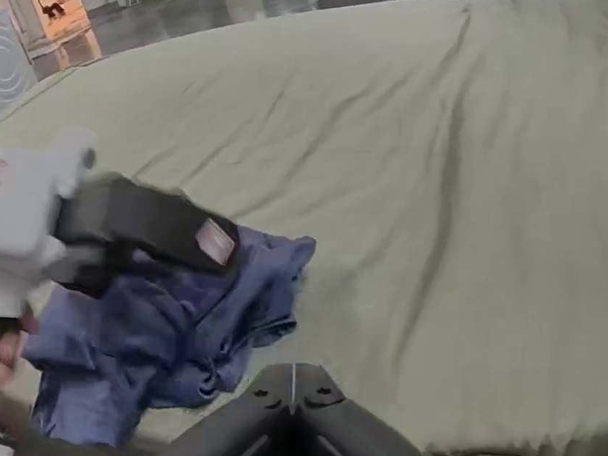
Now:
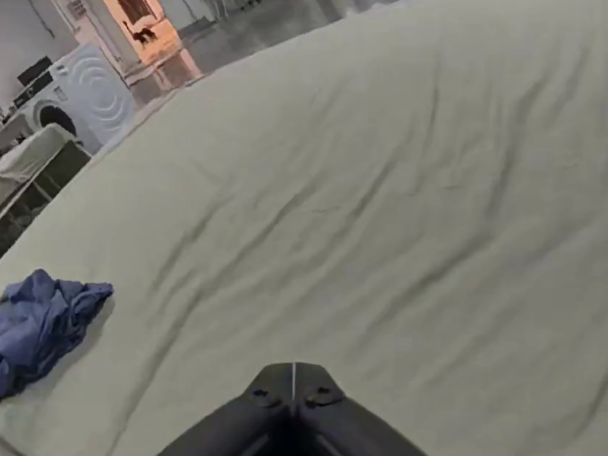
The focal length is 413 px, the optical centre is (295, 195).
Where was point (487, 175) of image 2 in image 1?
[294, 155]
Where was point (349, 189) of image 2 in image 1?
[192, 158]
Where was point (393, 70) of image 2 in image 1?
[255, 73]
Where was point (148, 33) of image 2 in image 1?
[57, 9]
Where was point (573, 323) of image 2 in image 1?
[324, 253]
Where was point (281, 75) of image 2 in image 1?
[166, 66]
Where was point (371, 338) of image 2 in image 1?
hidden
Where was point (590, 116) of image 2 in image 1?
[390, 121]
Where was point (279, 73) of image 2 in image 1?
[164, 65]
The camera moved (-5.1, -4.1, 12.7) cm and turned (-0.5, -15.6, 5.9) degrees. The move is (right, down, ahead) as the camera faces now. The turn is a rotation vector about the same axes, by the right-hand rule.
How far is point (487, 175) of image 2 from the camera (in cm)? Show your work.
Match in image 1: (294, 155)
Lens distortion: too large to triangulate
Estimated depth ≈ 36.4 cm
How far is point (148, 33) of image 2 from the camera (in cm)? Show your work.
Match in image 1: (57, 9)
Lens distortion: too large to triangulate
Estimated depth ≈ 717.0 cm
